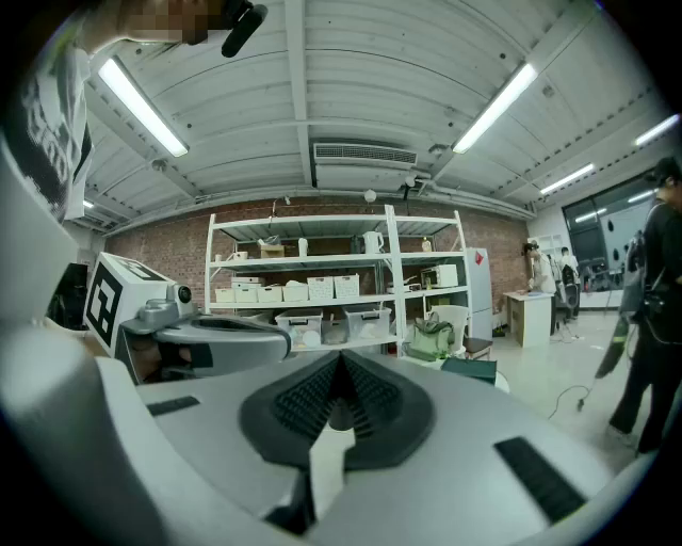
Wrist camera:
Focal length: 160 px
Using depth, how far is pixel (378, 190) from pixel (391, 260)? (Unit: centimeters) 129.4
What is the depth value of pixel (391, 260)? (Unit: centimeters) 157.9
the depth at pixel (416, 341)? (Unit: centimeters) 135.3
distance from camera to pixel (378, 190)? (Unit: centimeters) 224.6
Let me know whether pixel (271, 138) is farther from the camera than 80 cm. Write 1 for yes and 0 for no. 1
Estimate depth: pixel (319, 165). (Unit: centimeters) 171.8
